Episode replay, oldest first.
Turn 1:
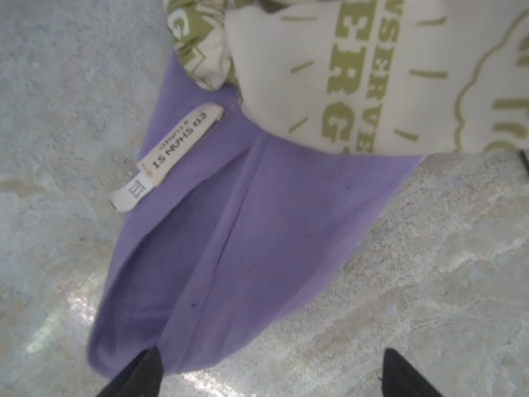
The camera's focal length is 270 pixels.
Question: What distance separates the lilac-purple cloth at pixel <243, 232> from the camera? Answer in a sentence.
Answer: The distance between the camera and the lilac-purple cloth at pixel <243, 232> comes out to 11.6 centimeters.

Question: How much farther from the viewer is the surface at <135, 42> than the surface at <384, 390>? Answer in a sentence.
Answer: Relative to the surface at <384, 390>, the surface at <135, 42> is further back by 3.1 centimeters.

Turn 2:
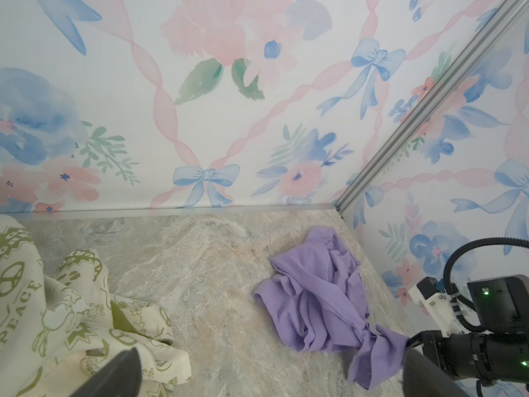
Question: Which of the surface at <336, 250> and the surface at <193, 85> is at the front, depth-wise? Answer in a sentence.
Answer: When the surface at <336, 250> and the surface at <193, 85> are compared by distance to the camera, the closer is the surface at <193, 85>.

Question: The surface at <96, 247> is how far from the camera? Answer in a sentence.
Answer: The surface at <96, 247> is at a depth of 44.0 centimeters.

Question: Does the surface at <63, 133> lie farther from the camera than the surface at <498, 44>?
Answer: Nope.

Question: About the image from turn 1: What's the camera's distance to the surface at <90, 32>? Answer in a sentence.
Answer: Measured from the camera, the surface at <90, 32> is 11.5 centimeters away.

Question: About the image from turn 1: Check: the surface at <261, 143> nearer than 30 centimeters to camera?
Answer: Yep.

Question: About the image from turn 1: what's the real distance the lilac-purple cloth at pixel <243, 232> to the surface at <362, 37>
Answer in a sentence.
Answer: Measured point to point, the lilac-purple cloth at pixel <243, 232> and the surface at <362, 37> are 7.8 centimeters apart.

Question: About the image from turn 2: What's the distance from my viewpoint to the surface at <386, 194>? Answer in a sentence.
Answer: Relative to the camera, the surface at <386, 194> sits at a depth of 79.9 centimeters.

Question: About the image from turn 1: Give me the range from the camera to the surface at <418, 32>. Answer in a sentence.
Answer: From where the picture was taken, the surface at <418, 32> is about 7.5 centimeters away.

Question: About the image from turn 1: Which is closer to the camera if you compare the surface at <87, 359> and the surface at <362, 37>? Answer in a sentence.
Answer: Between the surface at <87, 359> and the surface at <362, 37>, the one more in the foreground is the surface at <362, 37>.

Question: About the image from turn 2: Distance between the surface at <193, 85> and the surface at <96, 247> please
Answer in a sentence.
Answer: The segment joining the surface at <193, 85> and the surface at <96, 247> has a length of 28.7 centimeters.

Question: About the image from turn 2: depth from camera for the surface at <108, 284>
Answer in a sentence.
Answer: Looking through the camera, the surface at <108, 284> is about 41.2 centimeters away.

